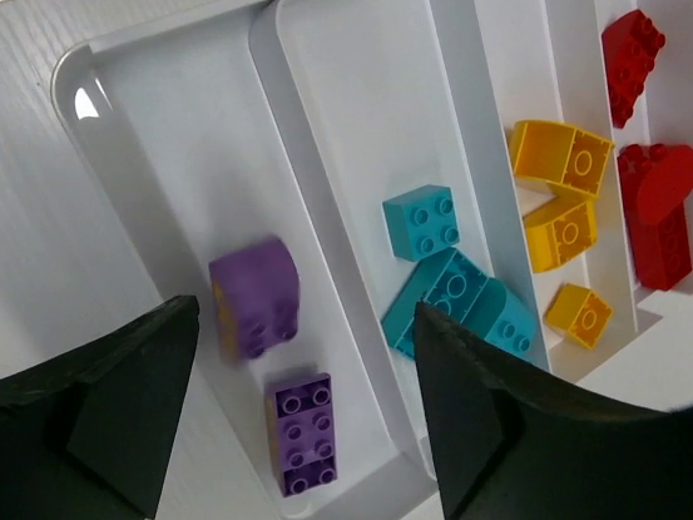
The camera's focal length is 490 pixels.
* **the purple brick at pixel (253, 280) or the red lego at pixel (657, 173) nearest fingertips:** purple brick
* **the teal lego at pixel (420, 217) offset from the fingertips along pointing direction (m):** 0.096
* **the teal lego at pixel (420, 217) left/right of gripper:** right
